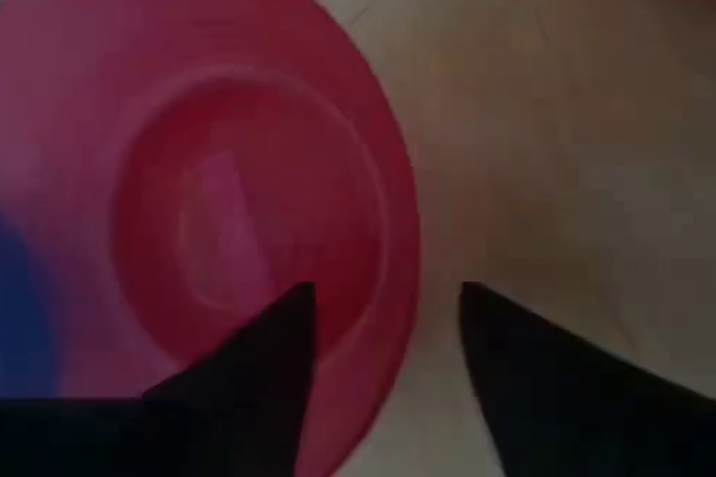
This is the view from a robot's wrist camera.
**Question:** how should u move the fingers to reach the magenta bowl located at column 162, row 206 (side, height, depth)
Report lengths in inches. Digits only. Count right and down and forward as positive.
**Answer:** -2.8, -0.4, 1.7

